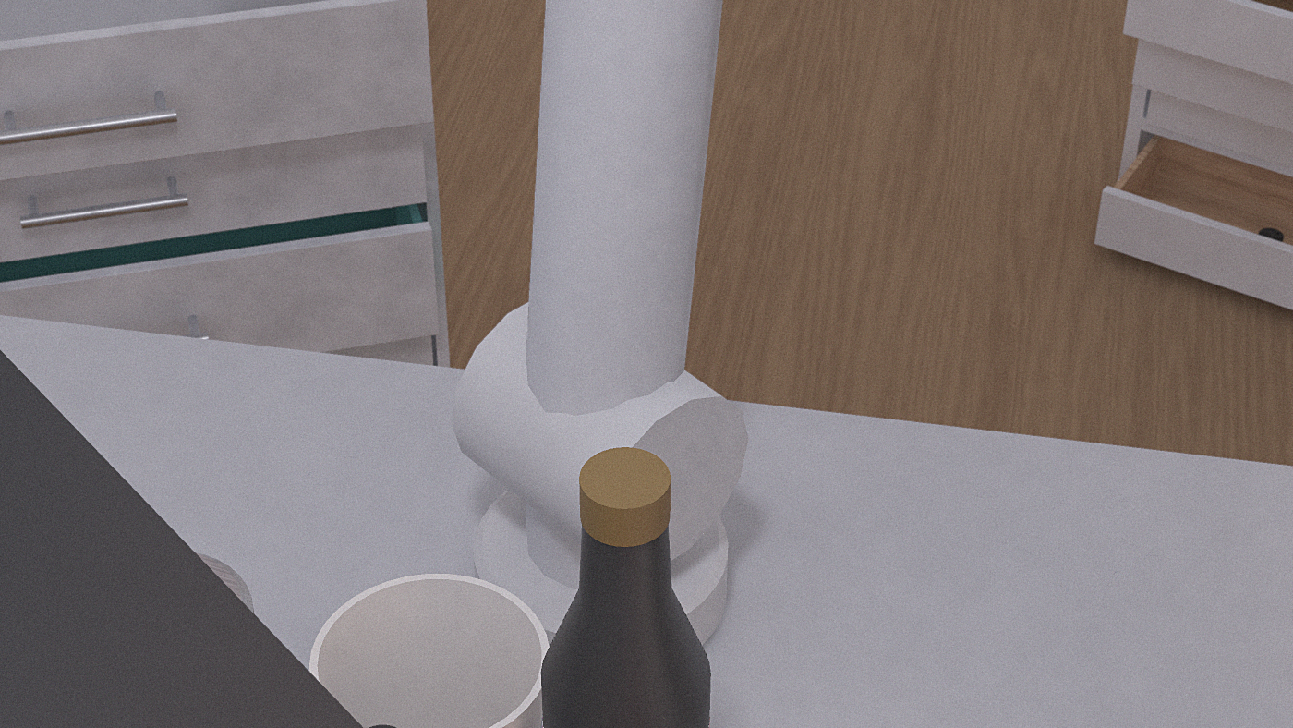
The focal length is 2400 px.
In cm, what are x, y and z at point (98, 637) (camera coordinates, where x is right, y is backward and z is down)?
(-14.2, -62.2, 7.1)

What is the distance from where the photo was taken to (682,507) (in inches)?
39.13

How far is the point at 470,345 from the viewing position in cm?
251.7

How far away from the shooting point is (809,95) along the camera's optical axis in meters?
2.88

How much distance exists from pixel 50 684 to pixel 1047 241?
7.039 ft

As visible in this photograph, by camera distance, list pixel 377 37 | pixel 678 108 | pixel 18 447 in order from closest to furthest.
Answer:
pixel 18 447 → pixel 678 108 → pixel 377 37

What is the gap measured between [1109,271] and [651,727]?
1878 mm

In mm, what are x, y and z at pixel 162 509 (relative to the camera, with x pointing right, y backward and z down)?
(-225, -1112, 67)

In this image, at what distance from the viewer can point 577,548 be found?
1.01 metres

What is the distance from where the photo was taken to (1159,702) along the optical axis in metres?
1.02

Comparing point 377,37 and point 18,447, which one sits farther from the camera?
point 377,37

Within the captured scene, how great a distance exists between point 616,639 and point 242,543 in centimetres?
33.4

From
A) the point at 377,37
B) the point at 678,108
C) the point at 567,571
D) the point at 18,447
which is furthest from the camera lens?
the point at 377,37

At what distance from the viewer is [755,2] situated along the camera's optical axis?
10.001 feet

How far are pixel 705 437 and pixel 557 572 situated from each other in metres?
0.10

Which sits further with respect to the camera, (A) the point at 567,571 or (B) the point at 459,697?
(A) the point at 567,571

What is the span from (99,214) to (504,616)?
1089 mm

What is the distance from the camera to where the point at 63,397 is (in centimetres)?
117.4

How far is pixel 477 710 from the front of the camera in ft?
3.13

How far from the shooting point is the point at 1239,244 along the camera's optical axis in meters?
2.53

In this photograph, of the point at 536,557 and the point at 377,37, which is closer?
the point at 536,557

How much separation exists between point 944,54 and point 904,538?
1.93m

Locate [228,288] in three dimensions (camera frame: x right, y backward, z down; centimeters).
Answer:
(-35.1, -201.3, -6.3)
